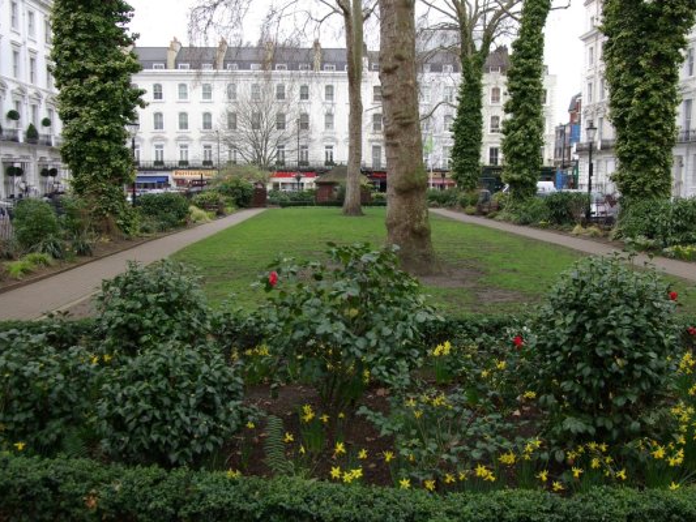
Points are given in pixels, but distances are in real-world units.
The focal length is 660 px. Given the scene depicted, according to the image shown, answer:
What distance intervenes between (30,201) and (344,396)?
1238 centimetres

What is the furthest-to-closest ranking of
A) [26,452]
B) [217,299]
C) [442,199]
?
[442,199], [217,299], [26,452]

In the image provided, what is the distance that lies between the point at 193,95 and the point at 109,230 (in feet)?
196

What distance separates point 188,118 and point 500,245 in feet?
210

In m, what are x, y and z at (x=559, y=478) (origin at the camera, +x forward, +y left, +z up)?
(3.51, -1.14, -1.17)

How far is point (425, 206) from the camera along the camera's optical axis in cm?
1132

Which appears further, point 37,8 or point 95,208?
point 37,8

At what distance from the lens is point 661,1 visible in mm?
17818

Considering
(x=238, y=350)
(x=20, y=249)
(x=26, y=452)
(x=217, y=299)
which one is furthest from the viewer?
(x=20, y=249)

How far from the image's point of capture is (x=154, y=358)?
12.4 feet

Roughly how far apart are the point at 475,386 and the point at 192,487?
2.26 m

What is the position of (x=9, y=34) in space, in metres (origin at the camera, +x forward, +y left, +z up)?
(50.91, 25.61, 17.18)

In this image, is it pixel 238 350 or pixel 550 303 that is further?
pixel 238 350

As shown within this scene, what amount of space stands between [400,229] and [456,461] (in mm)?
8062

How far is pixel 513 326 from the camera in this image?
18.1 feet

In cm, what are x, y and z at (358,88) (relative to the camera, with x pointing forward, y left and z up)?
(3035, -49, 798)

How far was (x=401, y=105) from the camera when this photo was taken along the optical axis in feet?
36.2

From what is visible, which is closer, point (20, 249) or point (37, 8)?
point (20, 249)

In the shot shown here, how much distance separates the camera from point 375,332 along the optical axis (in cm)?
398

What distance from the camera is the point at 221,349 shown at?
522 centimetres

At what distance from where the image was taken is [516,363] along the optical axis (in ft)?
14.7

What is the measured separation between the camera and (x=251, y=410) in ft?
13.4

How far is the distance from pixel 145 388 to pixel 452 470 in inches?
68.5
